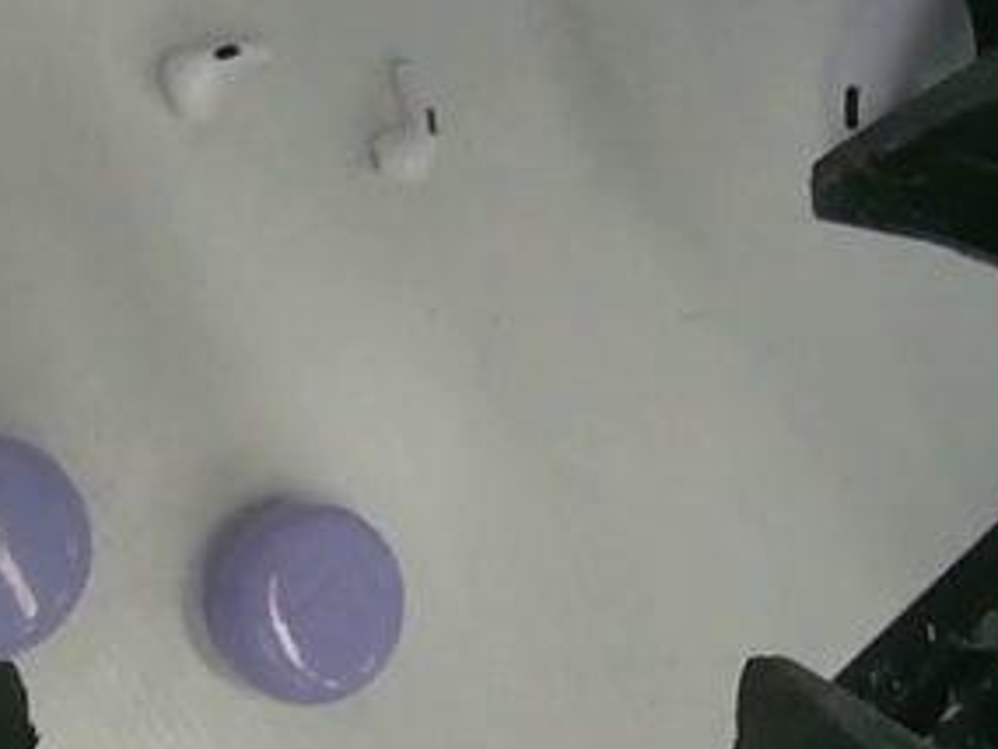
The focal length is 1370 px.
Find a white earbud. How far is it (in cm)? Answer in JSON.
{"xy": [201, 68], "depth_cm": 32.1}
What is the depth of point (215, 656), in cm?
33.2
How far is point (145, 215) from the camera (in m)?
0.324
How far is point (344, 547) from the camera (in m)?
0.331
